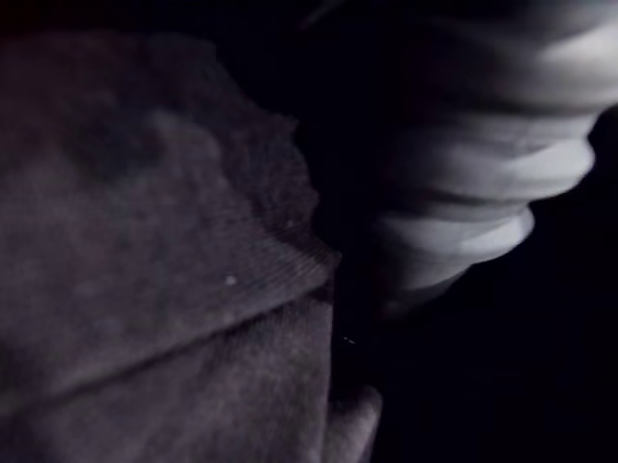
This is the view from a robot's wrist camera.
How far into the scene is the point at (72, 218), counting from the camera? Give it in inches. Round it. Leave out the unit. 3
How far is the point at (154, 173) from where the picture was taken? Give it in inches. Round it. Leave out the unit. 3
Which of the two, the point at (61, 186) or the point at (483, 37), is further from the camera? point at (61, 186)
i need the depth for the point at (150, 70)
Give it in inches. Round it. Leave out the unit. 3
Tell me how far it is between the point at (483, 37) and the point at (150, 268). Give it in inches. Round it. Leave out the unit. 3
